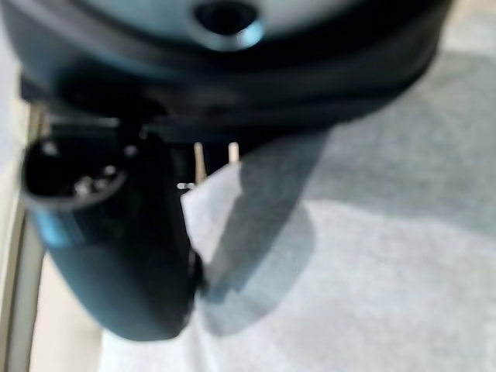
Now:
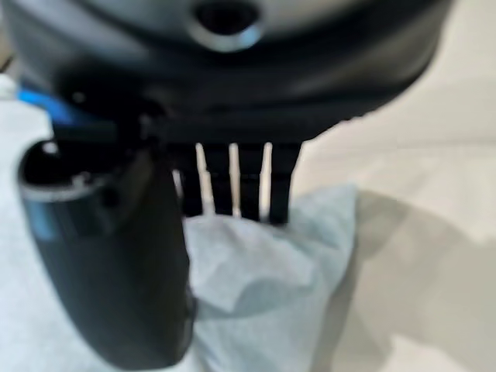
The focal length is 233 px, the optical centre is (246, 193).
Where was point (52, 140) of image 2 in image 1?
on the gripper
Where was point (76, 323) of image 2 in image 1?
on the gripper
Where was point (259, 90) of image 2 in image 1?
on the gripper
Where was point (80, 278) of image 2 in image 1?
on the gripper
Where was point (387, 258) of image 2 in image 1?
hidden
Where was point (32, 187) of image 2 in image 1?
on the gripper
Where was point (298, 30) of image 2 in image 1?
on the gripper
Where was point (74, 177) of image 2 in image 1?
on the gripper
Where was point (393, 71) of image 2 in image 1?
on the gripper
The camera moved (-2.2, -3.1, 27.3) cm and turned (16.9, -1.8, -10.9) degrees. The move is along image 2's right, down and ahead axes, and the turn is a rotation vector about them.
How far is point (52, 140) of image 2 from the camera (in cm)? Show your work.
Same point in image 1: it moves with the camera, so can't triangulate
Estimated depth ≈ 6.4 cm
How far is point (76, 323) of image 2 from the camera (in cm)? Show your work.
Same point in image 1: it moves with the camera, so can't triangulate
Estimated depth ≈ 7.7 cm
